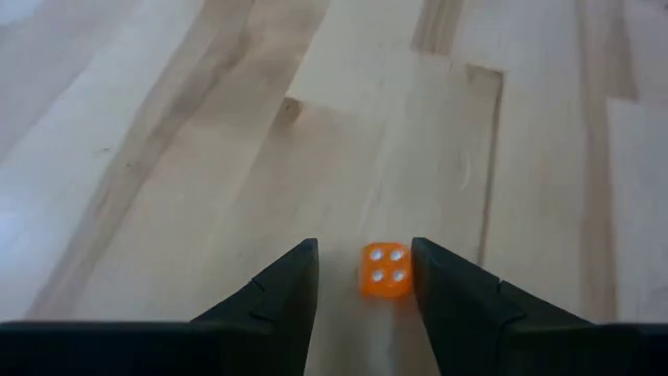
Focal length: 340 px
distance from camera to the small orange die at <385, 271> = 10cm.
distance from camera to the wooden table at <158, 157> = 13cm.
the surface at <362, 239> distance to camera = 11cm.
lens-to-surface at <413, 240> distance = 11cm.
